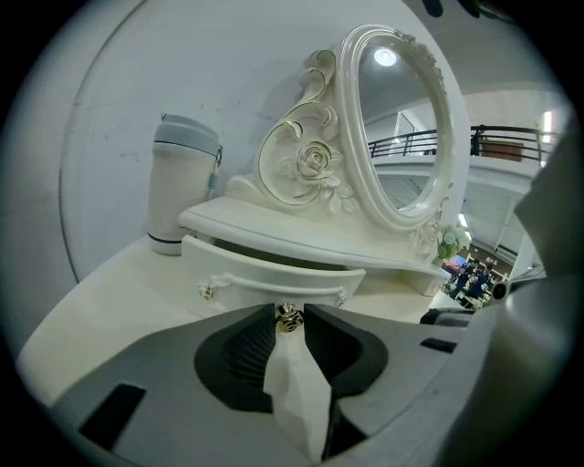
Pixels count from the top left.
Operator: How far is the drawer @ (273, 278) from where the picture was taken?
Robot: Roughly 105 mm
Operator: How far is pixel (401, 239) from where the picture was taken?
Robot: Roughly 346 mm
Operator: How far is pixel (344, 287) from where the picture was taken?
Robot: Roughly 127 mm
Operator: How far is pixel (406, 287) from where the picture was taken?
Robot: Roughly 332 mm
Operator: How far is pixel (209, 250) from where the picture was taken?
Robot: Roughly 95 mm
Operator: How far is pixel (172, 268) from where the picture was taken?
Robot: Roughly 142 mm
